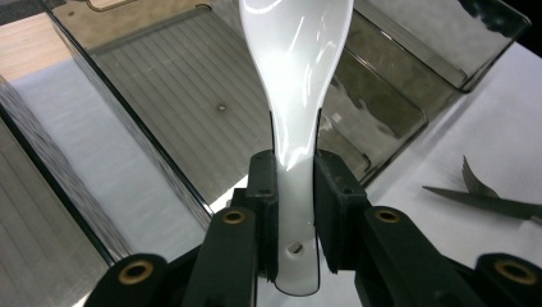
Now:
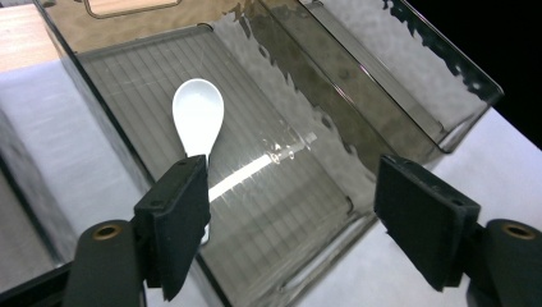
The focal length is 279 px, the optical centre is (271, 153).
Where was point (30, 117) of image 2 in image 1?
[52, 112]
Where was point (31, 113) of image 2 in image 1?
[53, 108]
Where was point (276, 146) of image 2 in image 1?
hidden
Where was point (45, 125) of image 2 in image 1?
[66, 118]
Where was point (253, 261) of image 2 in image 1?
hidden
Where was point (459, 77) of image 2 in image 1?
[478, 16]
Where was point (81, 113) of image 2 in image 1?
[96, 103]
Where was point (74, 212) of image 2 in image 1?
[100, 192]
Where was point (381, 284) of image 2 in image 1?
hidden
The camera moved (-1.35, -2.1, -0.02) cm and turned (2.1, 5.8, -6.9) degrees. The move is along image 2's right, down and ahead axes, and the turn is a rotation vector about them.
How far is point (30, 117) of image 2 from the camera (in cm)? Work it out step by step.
In image 1: (52, 112)
Lens distortion: small
With the camera's turn undone = (52, 112) rotated by (-2.1, -5.8, 6.9) degrees = (11, 89)
Parallax in y = 89 - 117 = -28 px
Pixels from centre = 89 - 153 = -64 px
Depth = (focal length · move down - pixels from centre · move ahead) / parallax = (279 · (-2.1) - (-64) · (-0.02)) / (-28) = (-585.9 - 1.28) / (-28) = -587.18 / (-28) = 21.0 cm
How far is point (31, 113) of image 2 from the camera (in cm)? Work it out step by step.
In image 1: (53, 108)
Lens distortion: small
With the camera's turn undone = (53, 108) rotated by (-2.1, -5.8, 6.9) degrees = (13, 85)
Parallax in y = 85 - 113 = -28 px
Pixels from centre = 85 - 153 = -68 px
Depth = (focal length · move down - pixels from centre · move ahead) / parallax = (279 · (-2.1) - (-68) · (-0.02)) / (-28) = (-585.9 - 1.36) / (-28) = -587.26 / (-28) = 21.0 cm
